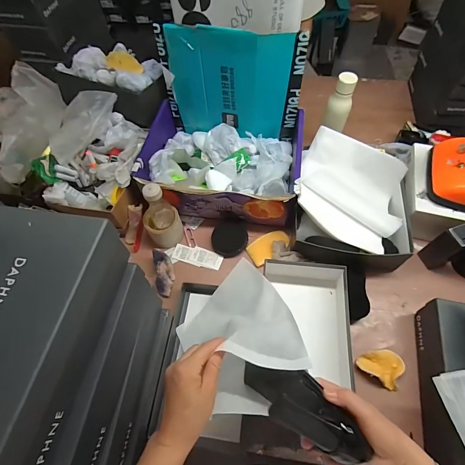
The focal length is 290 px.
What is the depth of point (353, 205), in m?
0.66
